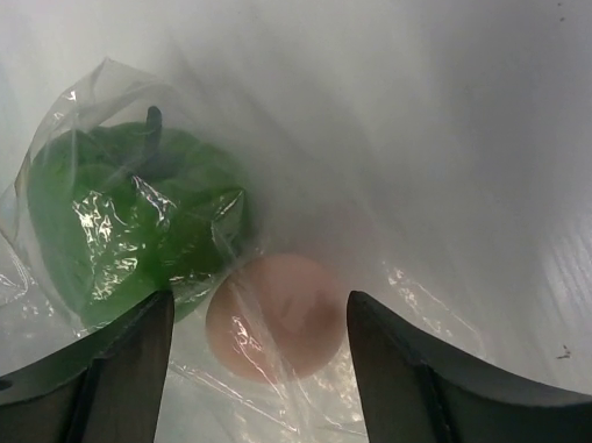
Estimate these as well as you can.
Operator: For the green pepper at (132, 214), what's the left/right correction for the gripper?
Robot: 3.8 centimetres left.
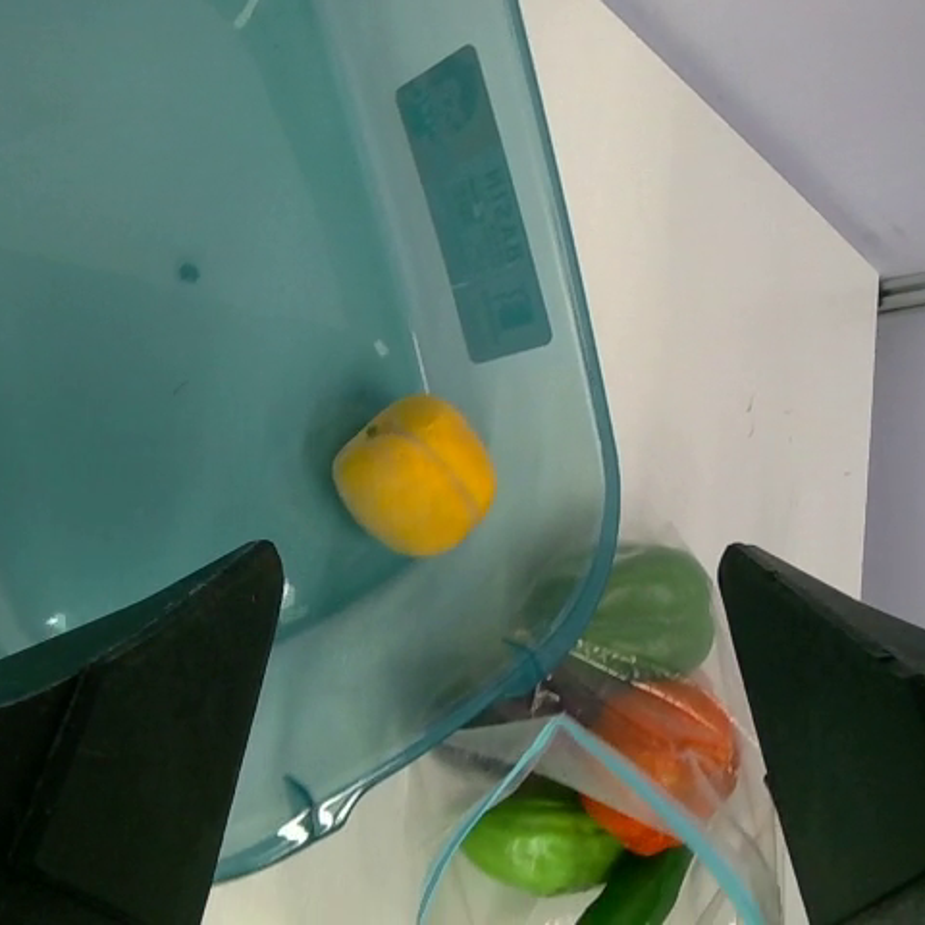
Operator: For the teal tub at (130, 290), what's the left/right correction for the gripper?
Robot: 14.0 centimetres left.
